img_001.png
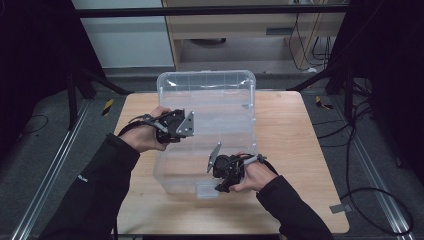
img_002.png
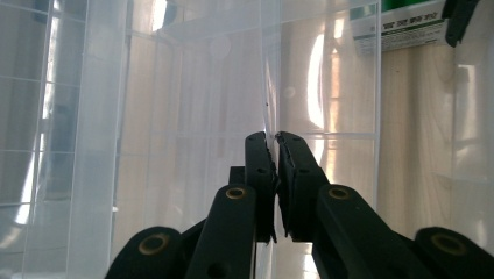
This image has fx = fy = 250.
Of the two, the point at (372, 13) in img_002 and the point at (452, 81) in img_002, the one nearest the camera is the point at (372, 13) in img_002.
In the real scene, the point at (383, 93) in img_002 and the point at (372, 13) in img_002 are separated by ninety-four millimetres, point to point.
